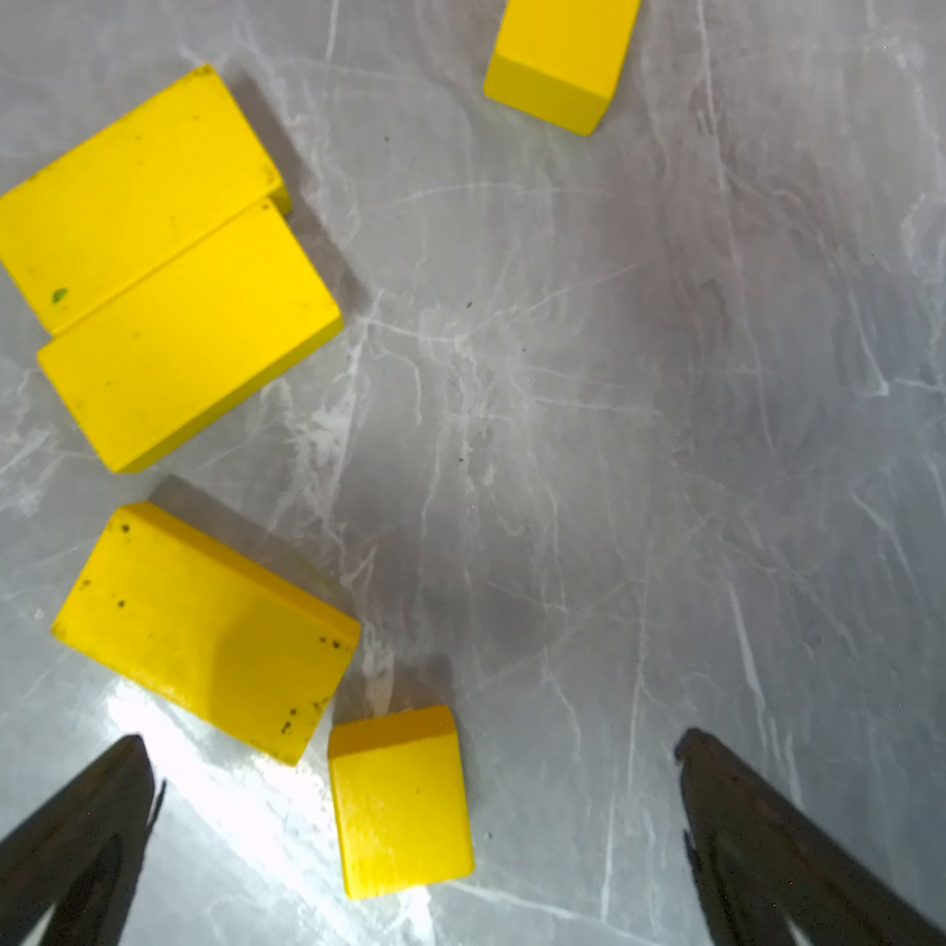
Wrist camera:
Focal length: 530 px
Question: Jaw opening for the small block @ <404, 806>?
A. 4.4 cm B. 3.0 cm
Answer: B.

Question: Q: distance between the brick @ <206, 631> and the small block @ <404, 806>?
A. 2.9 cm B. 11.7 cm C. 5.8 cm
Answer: C.

